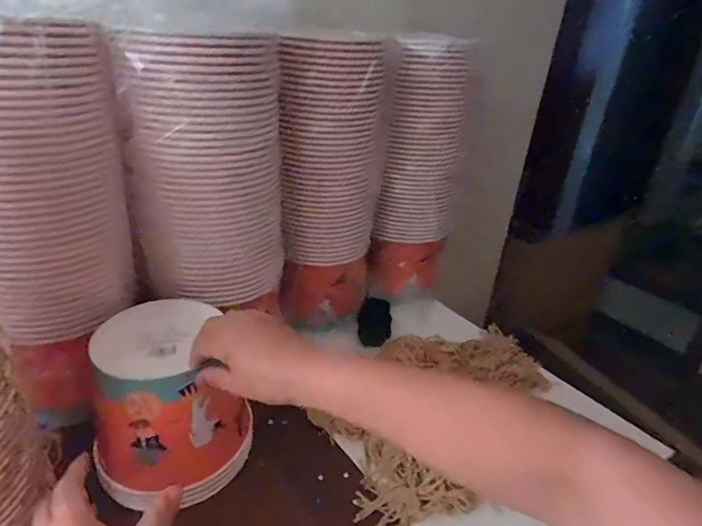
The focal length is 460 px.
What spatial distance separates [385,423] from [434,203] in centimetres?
46.7

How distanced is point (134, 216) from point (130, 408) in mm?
205

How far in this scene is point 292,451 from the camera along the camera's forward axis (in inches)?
20.81

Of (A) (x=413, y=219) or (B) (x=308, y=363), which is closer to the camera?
(B) (x=308, y=363)

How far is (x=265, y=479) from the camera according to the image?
1.617 feet

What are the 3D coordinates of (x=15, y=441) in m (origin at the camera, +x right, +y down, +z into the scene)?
(-0.251, 0.134, 0.342)

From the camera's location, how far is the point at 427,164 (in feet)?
2.331

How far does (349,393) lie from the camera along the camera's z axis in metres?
0.358

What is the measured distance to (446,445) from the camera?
0.325m

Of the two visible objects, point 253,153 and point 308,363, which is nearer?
point 308,363

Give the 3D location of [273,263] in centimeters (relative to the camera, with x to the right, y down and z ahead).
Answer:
(-10.1, 0.1, 59.2)

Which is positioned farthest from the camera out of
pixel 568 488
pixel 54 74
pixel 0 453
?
pixel 54 74

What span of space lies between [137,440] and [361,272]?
0.398m

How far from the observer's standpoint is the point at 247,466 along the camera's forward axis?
503 millimetres

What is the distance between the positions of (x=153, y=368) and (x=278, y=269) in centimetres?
21.7

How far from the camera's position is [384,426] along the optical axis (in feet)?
1.144

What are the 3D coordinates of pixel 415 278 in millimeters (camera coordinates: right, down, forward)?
(111, 26, 785)

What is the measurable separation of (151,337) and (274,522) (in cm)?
22.6

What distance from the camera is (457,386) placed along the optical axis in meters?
0.326

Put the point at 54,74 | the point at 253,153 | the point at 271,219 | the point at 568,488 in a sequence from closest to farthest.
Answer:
1. the point at 568,488
2. the point at 54,74
3. the point at 253,153
4. the point at 271,219

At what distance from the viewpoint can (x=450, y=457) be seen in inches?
12.87

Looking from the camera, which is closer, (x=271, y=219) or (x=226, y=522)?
(x=226, y=522)

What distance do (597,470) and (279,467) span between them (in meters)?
0.339
